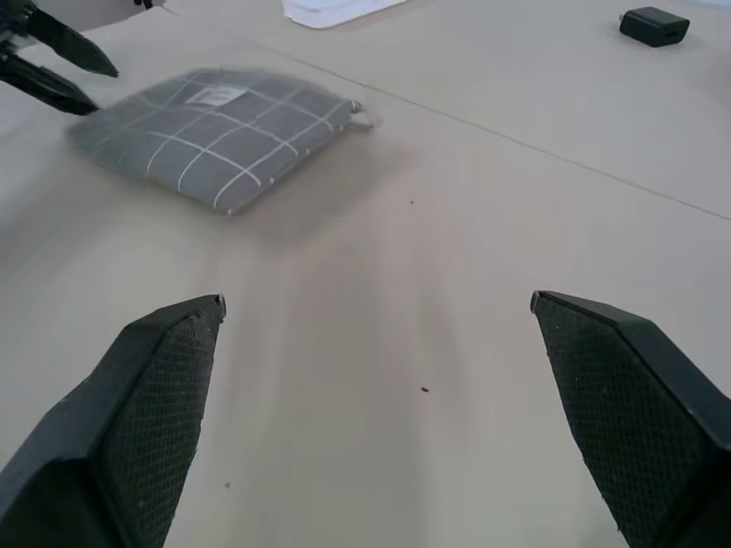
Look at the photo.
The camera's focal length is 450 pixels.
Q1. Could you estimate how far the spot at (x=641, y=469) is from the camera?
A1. 0.065 meters

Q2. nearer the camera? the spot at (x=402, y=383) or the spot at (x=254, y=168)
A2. the spot at (x=402, y=383)

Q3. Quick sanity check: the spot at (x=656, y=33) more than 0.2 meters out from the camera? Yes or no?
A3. yes

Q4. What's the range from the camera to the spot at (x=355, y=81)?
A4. 0.438 meters

